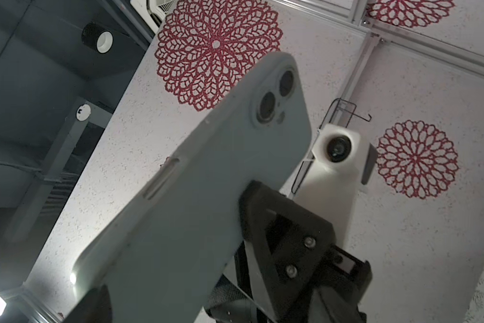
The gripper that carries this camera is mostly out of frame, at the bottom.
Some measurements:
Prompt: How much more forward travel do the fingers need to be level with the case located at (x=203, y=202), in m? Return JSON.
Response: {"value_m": 0.059}

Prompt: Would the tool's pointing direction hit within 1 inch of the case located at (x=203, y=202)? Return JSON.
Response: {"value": true}

